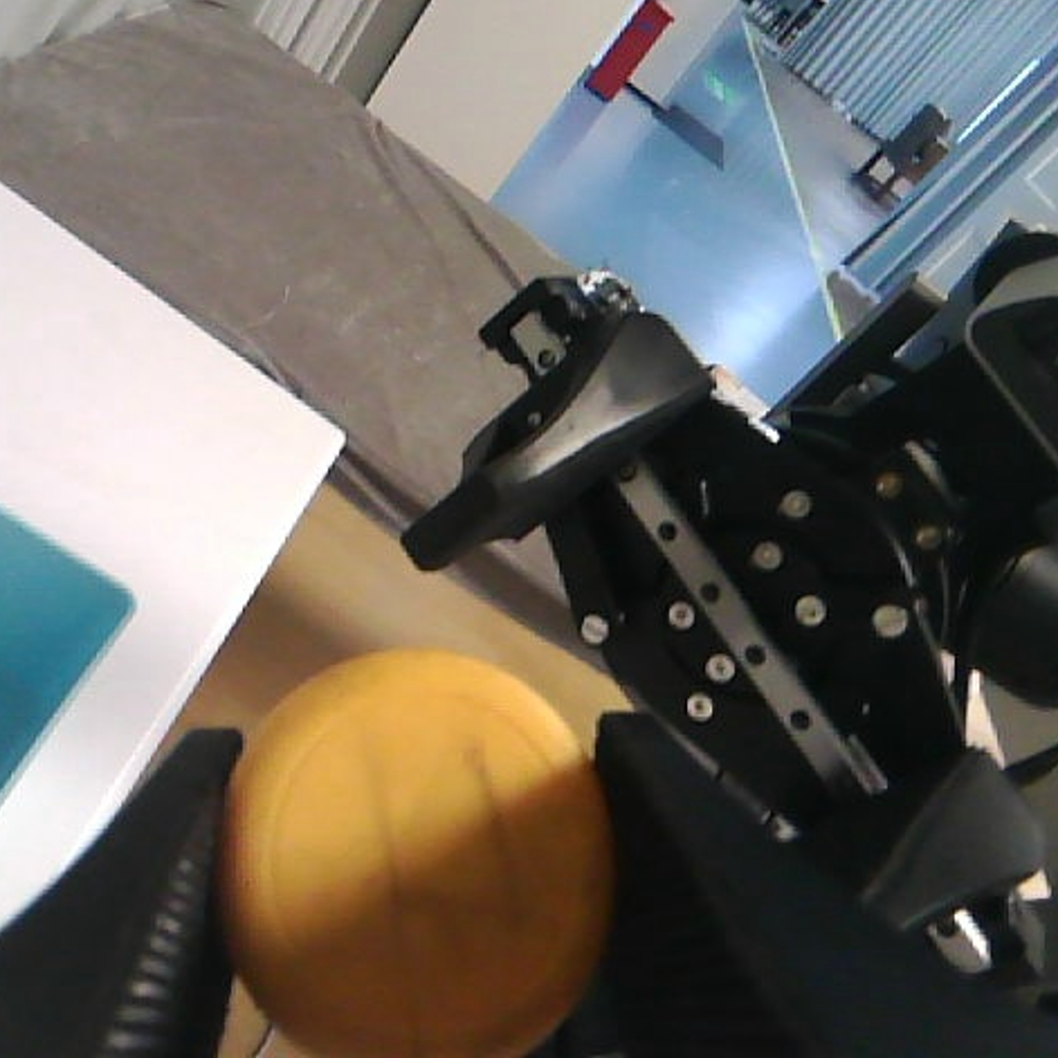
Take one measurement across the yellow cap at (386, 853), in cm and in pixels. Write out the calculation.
Actual span ~ 3.3 cm
Endpoints: (223, 853), (609, 853)
Span in the image = 609 - 223 = 386 px
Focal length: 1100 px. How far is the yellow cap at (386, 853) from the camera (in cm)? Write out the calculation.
Depth = focal length * actual span / span in the image = 1100 * 3.3 / 386 = 9.4 cm
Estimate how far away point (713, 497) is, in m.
0.245
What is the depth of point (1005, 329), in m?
0.222
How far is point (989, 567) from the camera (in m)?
0.237
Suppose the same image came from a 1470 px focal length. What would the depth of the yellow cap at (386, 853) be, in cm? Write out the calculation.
Depth = focal length * actual span / span in the image = 1470 * 3.3 / 386 = 12.6 cm
